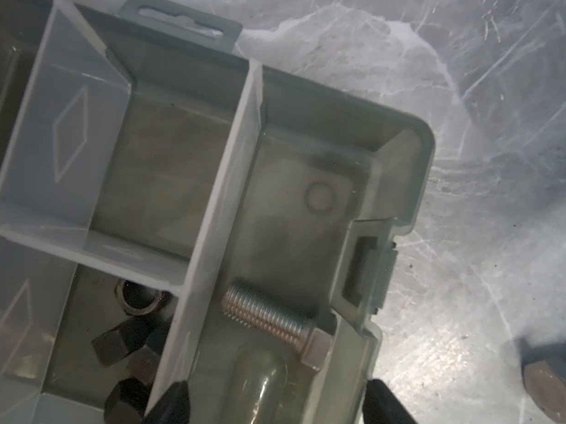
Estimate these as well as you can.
Prompt: Suppose the black nut located at 143,362 leans over sideways onto the silver screw located at 565,389. Which side of the black nut located at 143,362 should be propped, left or right, camera's view?
Response: Right.

Prompt: To push the black nut located at 143,362 closer to the silver screw located at 565,389, which way in the camera image should the gripper shove it, right or left?
Response: Right.

